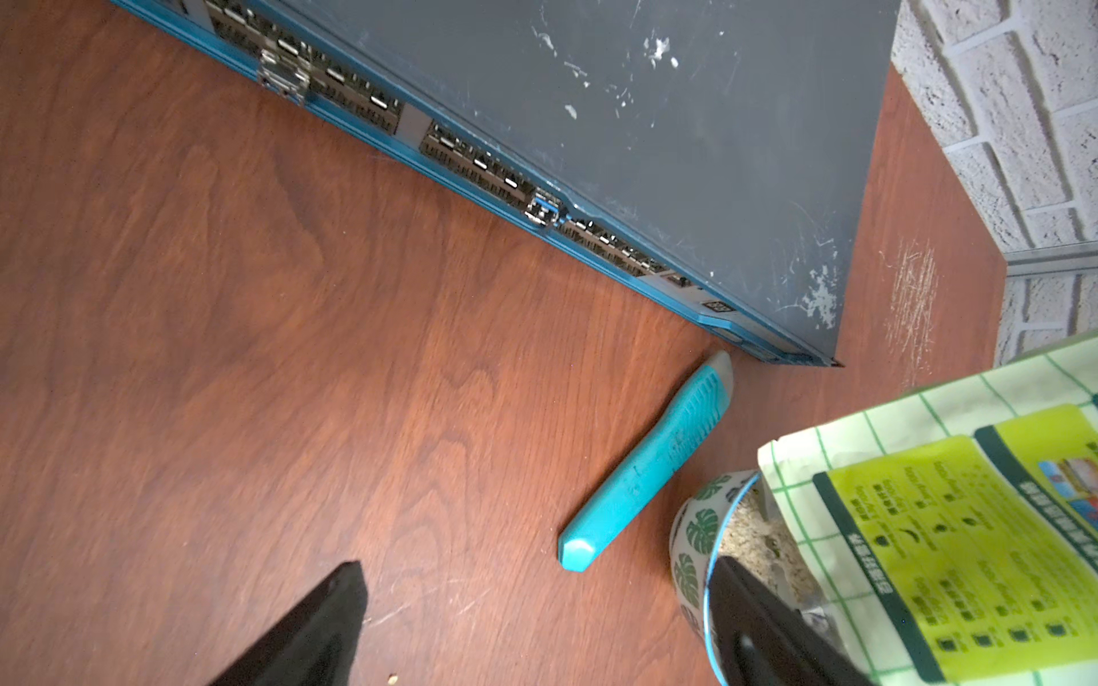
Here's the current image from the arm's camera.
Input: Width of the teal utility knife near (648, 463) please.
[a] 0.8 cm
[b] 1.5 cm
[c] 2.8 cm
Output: [c] 2.8 cm
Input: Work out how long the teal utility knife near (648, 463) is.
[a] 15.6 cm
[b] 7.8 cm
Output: [a] 15.6 cm
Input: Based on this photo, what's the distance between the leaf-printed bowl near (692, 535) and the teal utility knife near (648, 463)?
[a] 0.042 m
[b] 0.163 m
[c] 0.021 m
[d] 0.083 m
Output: [a] 0.042 m
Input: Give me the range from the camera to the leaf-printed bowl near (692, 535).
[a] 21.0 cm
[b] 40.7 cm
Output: [a] 21.0 cm
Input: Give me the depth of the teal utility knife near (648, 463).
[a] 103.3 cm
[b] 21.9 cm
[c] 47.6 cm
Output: [b] 21.9 cm
